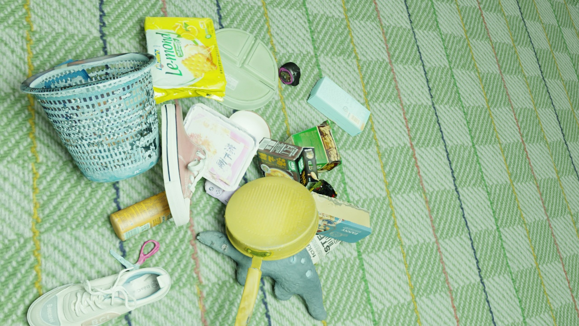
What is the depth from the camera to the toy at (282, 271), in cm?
91.0
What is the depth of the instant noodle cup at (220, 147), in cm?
90.4
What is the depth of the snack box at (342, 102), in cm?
115.3
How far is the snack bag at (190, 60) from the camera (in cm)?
92.9
